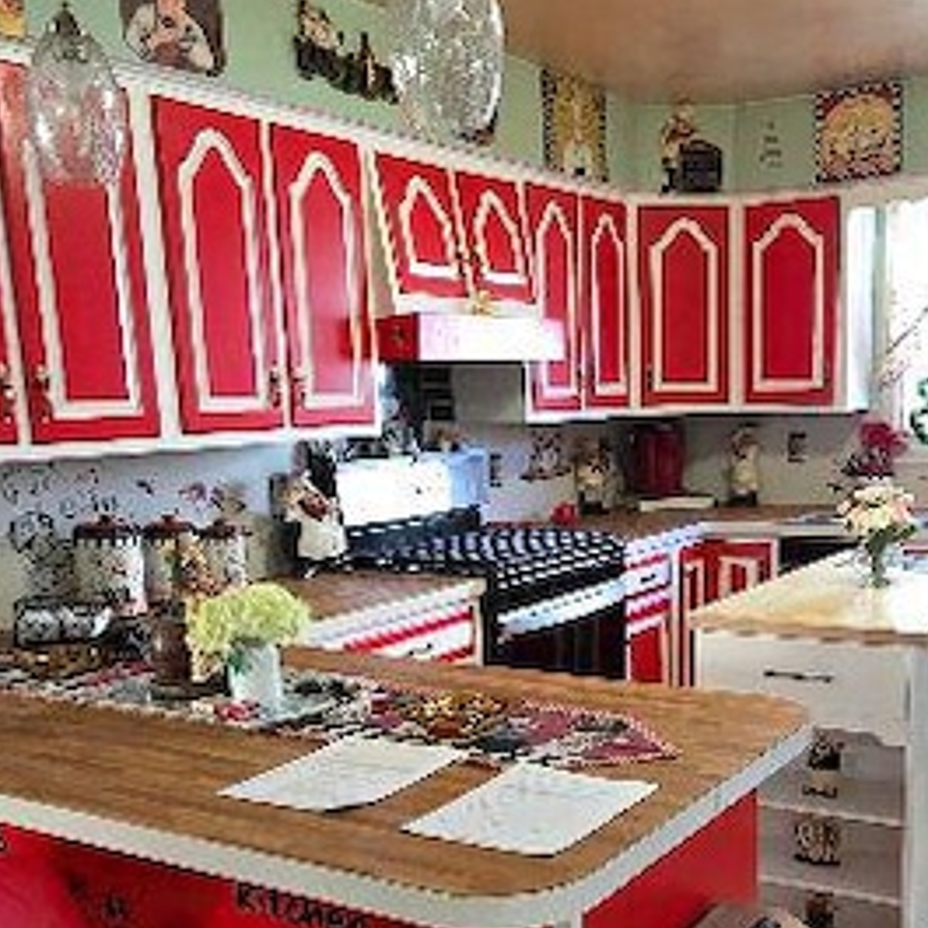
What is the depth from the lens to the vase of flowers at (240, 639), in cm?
205.3
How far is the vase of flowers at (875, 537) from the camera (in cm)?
324.6
